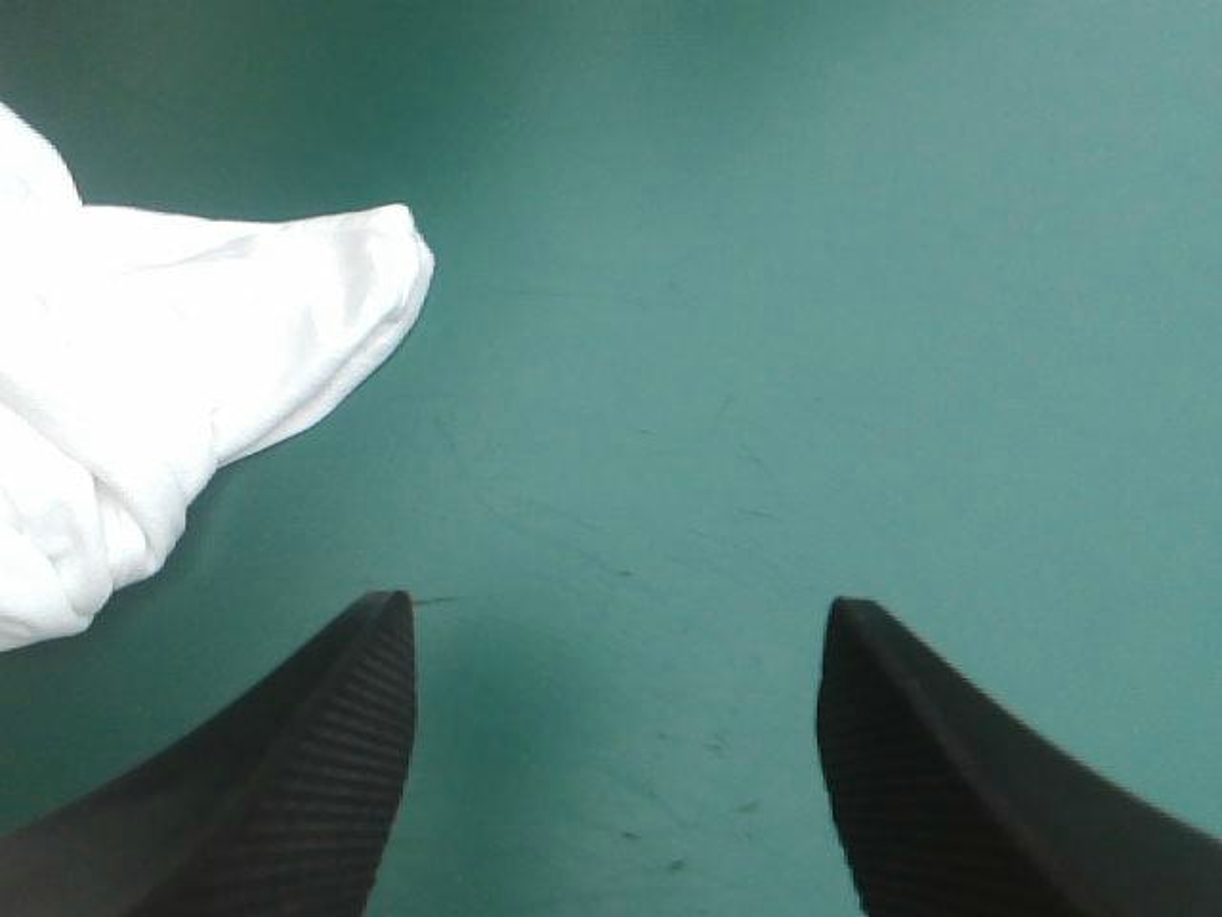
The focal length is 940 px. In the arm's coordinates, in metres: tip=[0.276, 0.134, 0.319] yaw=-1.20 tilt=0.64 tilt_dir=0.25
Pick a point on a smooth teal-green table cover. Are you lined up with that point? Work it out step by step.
Smooth teal-green table cover: at (825, 297)
Going straight down, the gripper lands at: (550, 670)
Error right in the picture: about 0.111 m
Error up in the picture: about 0.156 m
Picture right, in the arm's axes = (cos(yaw), sin(yaw)) = (cos(-1.20), sin(-1.20)) = (0.362, -0.932)
Picture up, in the arm's axes = (-sin(yaw), cos(yaw)) = (0.932, 0.362)
Move = error right * picture right + error up * picture up = 0.111 * (0.362, -0.932) + 0.156 * (0.932, 0.362) = (0.186, -0.047) m
Target = tip + move = (0.276, 0.134) + (0.186, -0.047) = (0.462, 0.087) m
Distance to move = sqrt(0.186^2 + (-0.047)^2) = 0.192 m
Lined up (within 0.02 m)? 0.192 >= 0.02, so no
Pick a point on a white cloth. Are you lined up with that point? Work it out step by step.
White cloth: at (172, 344)
Going straight down, the gripper lands at: (550, 670)
Error right in the picture: about -0.143 m
Error up in the picture: about 0.112 m
Picture right, in the arm's axes = (cos(yaw), sin(yaw)) = (cos(-1.20), sin(-1.20)) = (0.362, -0.932)
Picture up, in the arm's axes = (-sin(yaw), cos(yaw)) = (0.932, 0.362)
Move = error right * picture right + error up * picture up = -0.143 * (0.362, -0.932) + 0.112 * (0.932, 0.362) = (0.053, 0.174) m
Target = tip + move = (0.276, 0.134) + (0.053, 0.174) = (0.329, 0.308) m
Distance to move = sqrt(0.053^2 + 0.174^2) = 0.182 m
Lined up (within 0.02 m)? 0.182 >= 0.02, so no
